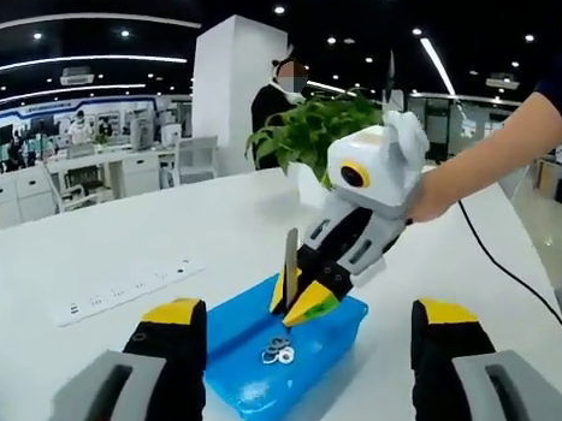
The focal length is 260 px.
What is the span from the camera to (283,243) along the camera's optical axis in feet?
1.655

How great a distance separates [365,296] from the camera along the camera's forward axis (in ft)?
1.086

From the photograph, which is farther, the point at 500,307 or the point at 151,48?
the point at 151,48

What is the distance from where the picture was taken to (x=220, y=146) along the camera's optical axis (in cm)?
311.5

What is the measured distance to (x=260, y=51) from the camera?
9.888 ft

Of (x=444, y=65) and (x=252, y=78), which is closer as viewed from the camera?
(x=252, y=78)

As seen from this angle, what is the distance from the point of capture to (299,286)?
211mm

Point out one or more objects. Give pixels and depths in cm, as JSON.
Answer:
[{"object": "washers", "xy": [276, 354], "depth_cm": 23.7}, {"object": "container", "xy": [243, 385], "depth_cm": 19.9}, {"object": "potted plant", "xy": [307, 134], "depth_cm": 61.9}]

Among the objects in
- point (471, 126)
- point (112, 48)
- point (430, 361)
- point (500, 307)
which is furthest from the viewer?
point (471, 126)

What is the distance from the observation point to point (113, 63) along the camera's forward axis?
3667 mm

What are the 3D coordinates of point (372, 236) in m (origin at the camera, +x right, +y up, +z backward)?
(0.076, -0.023, -0.204)

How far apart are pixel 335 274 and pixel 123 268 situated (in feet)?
1.254

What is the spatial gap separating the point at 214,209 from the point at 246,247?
0.256 meters

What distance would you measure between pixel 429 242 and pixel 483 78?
18.963 feet

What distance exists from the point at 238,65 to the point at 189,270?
10.333 ft

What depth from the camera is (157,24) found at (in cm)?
282.0

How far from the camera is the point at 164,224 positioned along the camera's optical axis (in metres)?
0.592

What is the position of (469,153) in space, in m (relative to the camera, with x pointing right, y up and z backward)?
(0.193, 0.056, -0.204)
